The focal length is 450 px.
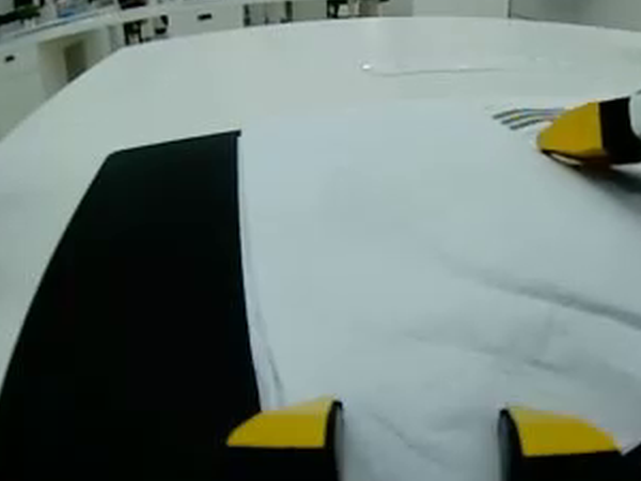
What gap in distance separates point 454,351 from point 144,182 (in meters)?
0.224

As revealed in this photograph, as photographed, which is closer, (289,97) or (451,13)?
(289,97)

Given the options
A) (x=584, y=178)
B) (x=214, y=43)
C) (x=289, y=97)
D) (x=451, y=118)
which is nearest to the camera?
(x=584, y=178)

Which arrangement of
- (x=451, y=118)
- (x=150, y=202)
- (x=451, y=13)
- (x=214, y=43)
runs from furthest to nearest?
1. (x=451, y=13)
2. (x=214, y=43)
3. (x=451, y=118)
4. (x=150, y=202)

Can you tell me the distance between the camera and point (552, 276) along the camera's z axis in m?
0.159

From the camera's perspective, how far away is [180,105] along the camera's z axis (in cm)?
42.7

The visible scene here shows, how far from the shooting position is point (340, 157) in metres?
0.277

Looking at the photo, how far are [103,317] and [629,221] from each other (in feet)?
0.805

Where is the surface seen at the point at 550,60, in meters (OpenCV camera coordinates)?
(0.320, -0.258, 0.543)

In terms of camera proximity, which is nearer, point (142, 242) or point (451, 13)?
point (142, 242)

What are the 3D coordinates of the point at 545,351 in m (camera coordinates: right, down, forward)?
(0.072, 0.038, 0.131)

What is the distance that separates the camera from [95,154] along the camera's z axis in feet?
1.095

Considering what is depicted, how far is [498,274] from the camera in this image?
16.7cm

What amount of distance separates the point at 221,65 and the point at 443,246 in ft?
1.645

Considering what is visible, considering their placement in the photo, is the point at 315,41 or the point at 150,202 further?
the point at 315,41

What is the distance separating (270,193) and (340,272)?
8.3 cm

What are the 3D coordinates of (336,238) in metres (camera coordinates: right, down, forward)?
(0.007, -0.001, 0.204)

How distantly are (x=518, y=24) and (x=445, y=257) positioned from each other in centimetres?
99.8

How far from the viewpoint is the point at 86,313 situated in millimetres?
177

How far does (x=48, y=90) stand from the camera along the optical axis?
82.60 inches

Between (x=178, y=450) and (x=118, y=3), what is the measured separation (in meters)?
6.103

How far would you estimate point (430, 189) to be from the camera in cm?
23.0

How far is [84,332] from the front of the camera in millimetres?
167
